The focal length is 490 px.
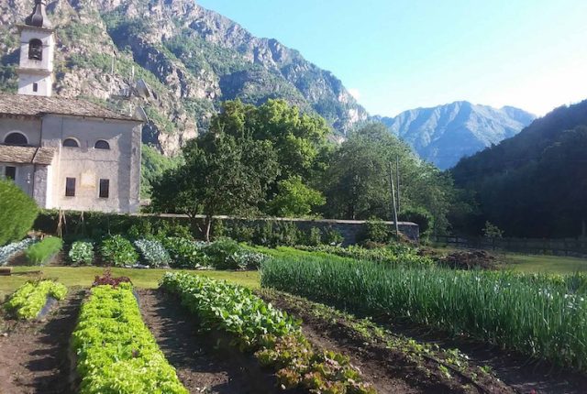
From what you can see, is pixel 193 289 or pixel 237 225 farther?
pixel 237 225

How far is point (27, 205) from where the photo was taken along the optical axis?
18.7 m

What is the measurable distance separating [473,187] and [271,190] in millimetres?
31368

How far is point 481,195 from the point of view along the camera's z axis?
58.2m

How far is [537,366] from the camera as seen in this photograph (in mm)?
6176

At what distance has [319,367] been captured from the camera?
4.98m

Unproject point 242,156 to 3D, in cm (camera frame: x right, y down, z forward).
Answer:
(-292, -234, 2819)

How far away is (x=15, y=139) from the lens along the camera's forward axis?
31156 millimetres

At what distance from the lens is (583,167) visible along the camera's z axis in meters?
47.8

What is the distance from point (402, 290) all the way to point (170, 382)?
207 inches

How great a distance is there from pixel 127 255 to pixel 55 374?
13.7 meters

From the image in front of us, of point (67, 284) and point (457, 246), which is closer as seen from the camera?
point (67, 284)

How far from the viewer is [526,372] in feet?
20.0

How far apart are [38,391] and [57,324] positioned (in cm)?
369

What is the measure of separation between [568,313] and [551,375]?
77 centimetres

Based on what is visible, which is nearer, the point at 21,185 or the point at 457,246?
the point at 21,185

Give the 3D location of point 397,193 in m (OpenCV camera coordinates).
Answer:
(9.04, -0.28, 42.62)

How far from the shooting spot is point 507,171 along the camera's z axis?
196ft

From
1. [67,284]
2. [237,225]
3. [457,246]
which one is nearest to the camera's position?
[67,284]

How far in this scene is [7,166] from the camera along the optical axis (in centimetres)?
2875

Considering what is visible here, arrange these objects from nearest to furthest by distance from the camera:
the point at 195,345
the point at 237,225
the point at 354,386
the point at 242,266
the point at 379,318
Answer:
1. the point at 354,386
2. the point at 195,345
3. the point at 379,318
4. the point at 242,266
5. the point at 237,225

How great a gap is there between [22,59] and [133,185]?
15.7 metres

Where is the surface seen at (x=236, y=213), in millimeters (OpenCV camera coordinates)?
(-3169, 938, 27125)
